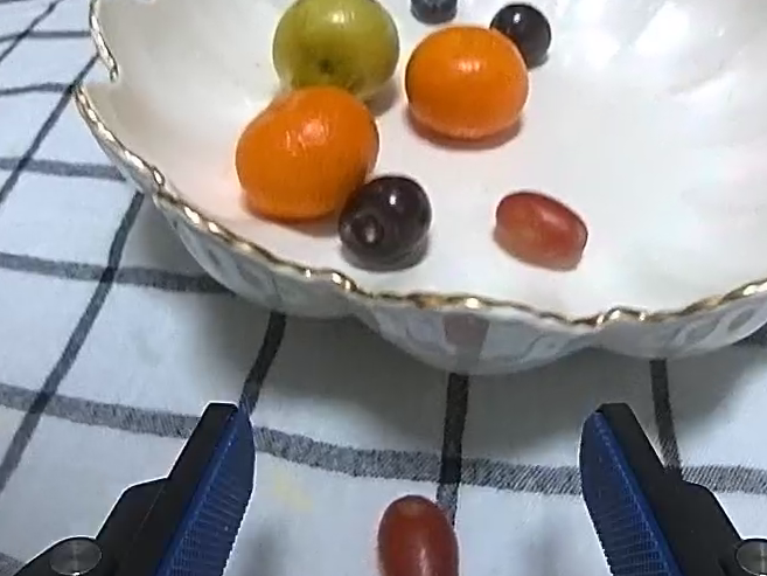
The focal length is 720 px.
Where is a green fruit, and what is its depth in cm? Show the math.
Pixel: (337, 37)
Edges: (276, 30), (398, 49)
Span in pixels = sqrt((398 - 276)**2 + (49 - 30)**2) = 123 px
Physical span ~ 4.6 cm
Depth = focal length * physical span / span in pixels = 720 * 4.6 / 123 = 26.9 cm
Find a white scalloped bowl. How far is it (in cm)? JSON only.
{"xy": [713, 117], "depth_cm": 27.6}
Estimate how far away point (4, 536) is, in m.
0.156
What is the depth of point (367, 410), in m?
0.193
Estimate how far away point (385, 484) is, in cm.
17.6
